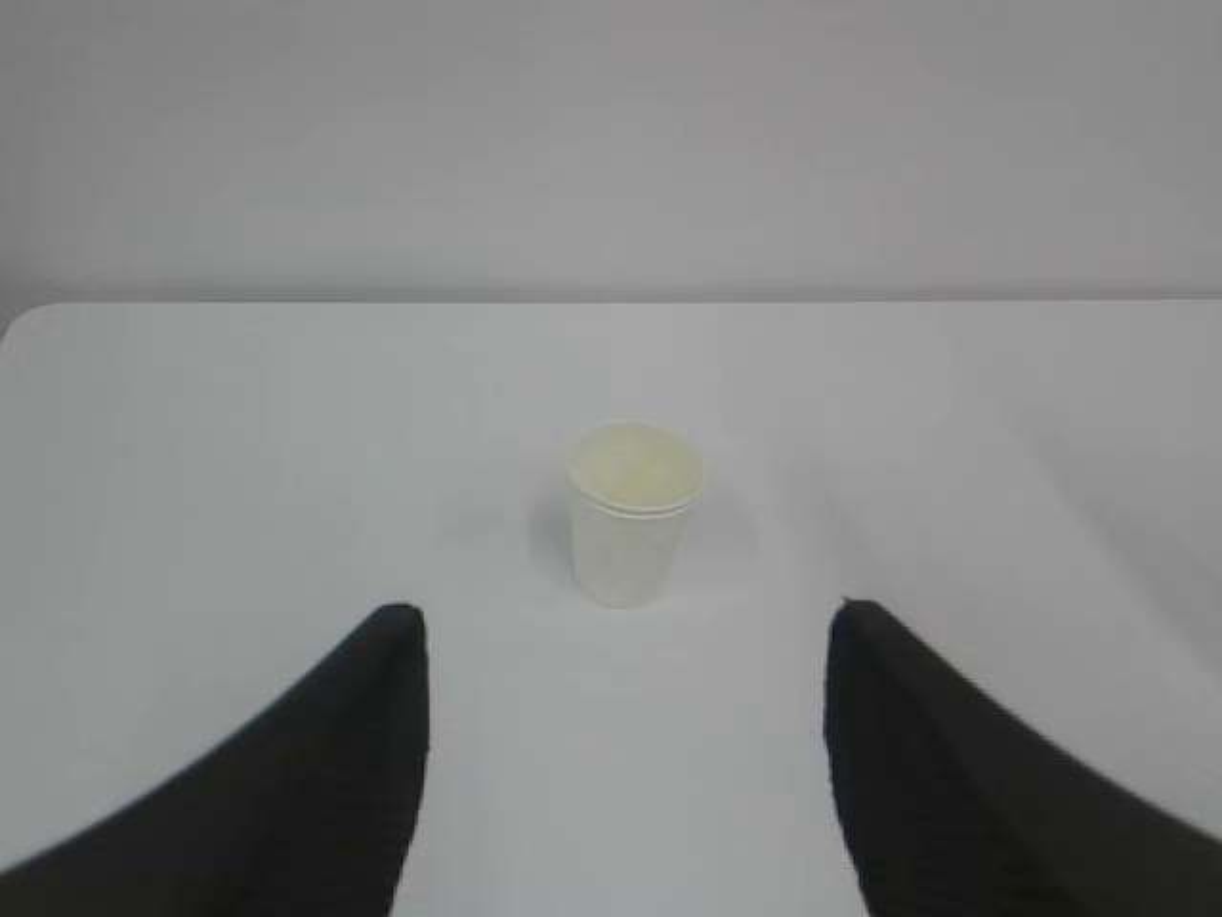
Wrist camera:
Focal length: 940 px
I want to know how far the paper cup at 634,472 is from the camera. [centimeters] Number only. 51.9
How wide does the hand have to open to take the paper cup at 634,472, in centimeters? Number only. 6.1
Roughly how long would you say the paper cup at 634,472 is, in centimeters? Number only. 10.0
